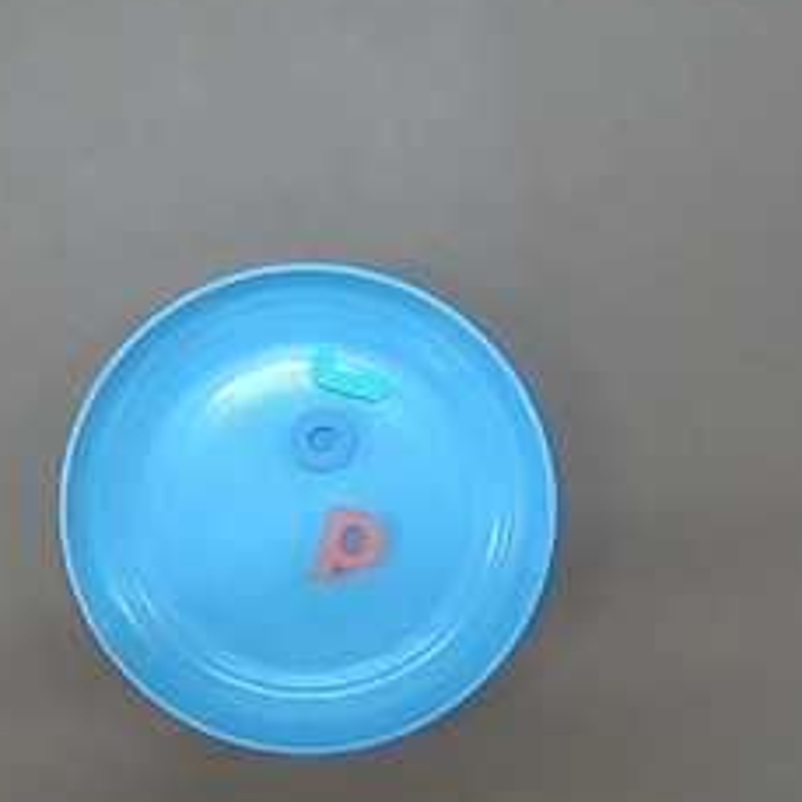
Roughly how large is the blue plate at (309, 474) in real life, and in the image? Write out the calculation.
Actual size ≈ 19.7 cm
Opposite edges: (61, 507), (555, 507)
Size in the image = 555 − 61 = 494 px
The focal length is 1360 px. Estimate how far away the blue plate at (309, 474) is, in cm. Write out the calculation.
Depth = focal length × actual size / size in the image = 1360 × 19.7 / 494 = 54.2 cm
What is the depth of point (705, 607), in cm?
57.0
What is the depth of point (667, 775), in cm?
57.9
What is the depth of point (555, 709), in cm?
57.5
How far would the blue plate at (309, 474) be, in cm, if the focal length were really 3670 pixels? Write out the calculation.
Depth = focal length × actual size / size in the image = 3670 × 19.7 / 494 = 146.4 cm
